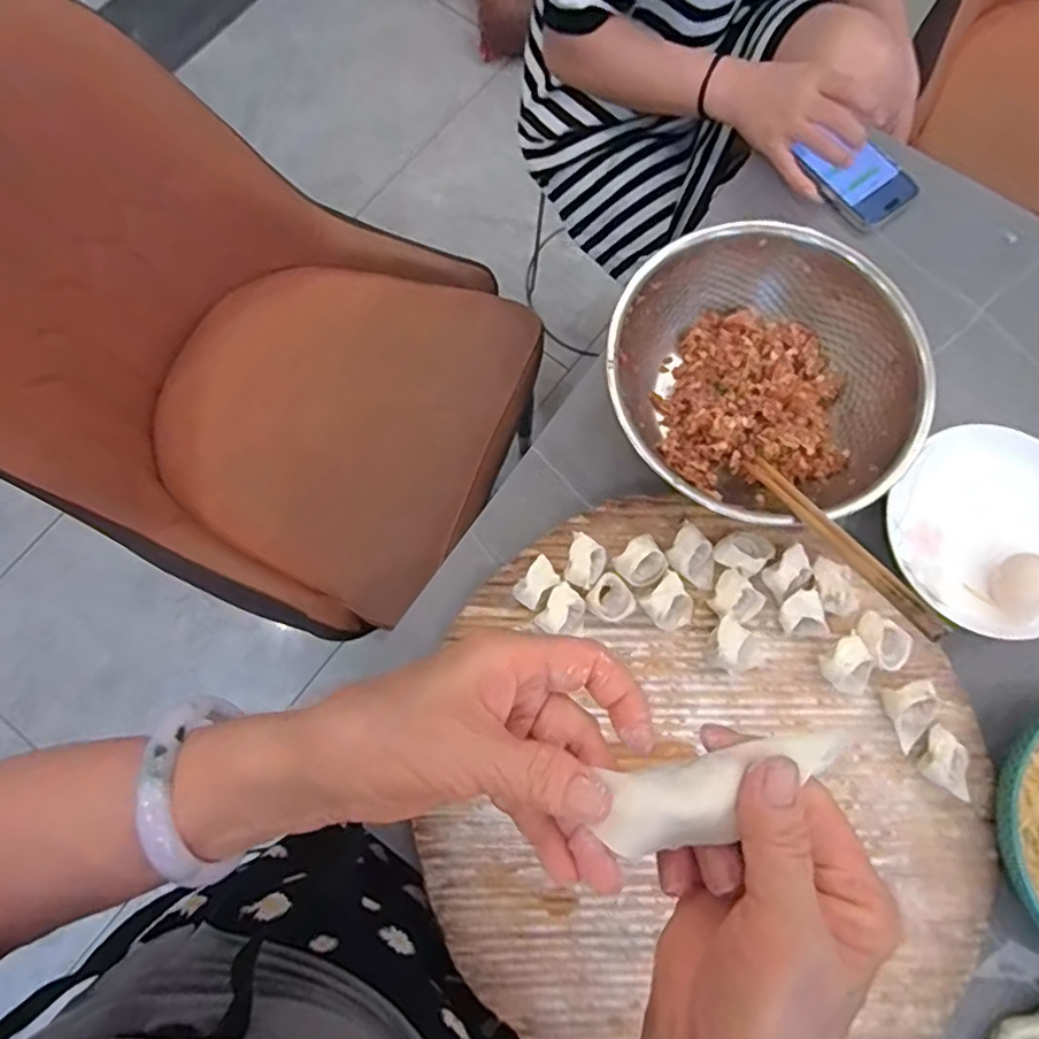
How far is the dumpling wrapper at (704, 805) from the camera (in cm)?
23.3
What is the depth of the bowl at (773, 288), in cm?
54.8
